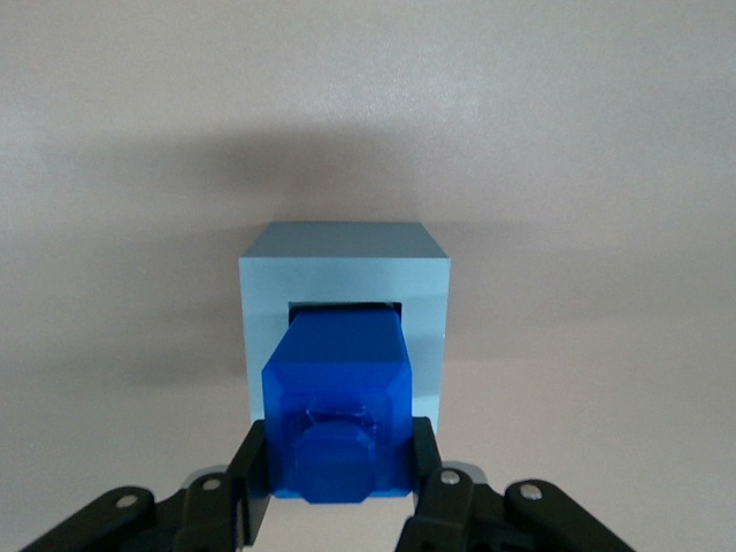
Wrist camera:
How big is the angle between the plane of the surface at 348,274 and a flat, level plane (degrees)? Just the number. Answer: 2
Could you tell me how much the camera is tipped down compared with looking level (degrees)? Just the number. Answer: 73
